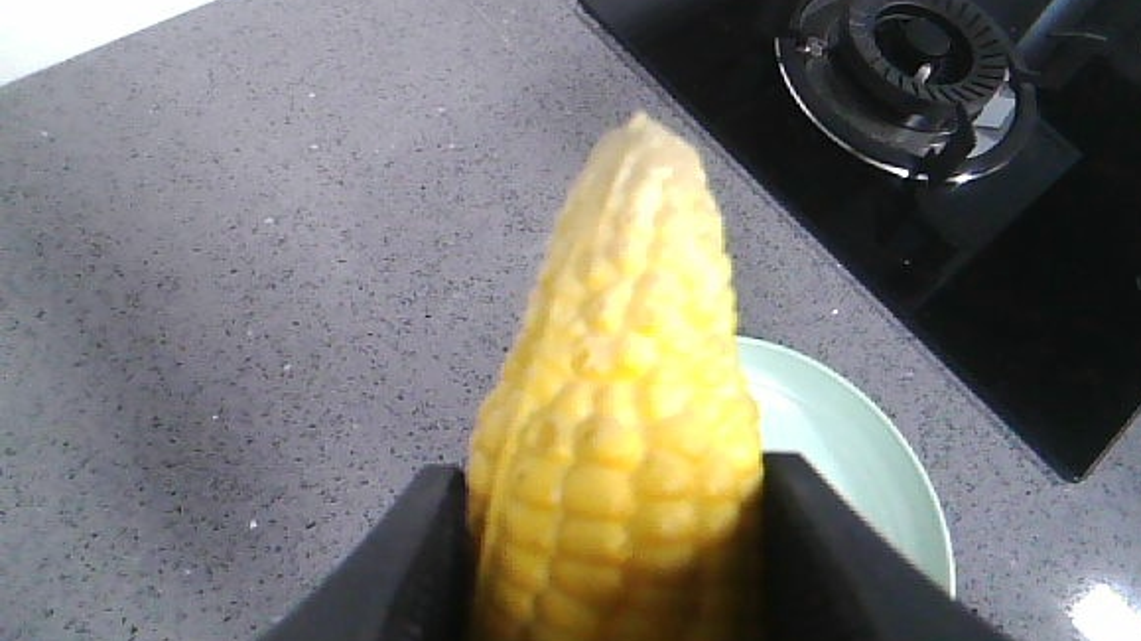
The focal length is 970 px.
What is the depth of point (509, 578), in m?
0.103
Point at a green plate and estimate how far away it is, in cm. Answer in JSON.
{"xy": [816, 415], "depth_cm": 48.1}
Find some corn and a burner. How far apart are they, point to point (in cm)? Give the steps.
Corn: pixel (615, 450), depth ≈ 9.9 cm
Burner: pixel (895, 64), depth ≈ 60.3 cm
Difference across the image ≈ 22.6 cm
Depth difference = 60.3 - 9.9 = 50.4 cm
Straight-line distance = √(difference across the image² + depth difference²) = √(22.6² + 50.4²) = 55.2 cm
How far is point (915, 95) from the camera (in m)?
0.580
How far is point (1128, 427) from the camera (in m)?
0.533
